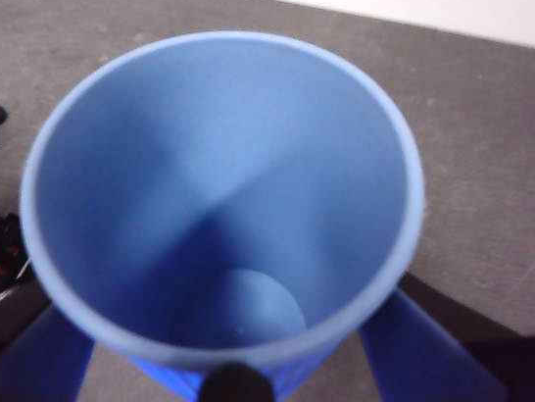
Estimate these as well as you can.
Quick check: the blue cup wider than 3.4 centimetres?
Yes
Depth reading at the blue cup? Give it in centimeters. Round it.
15 centimetres
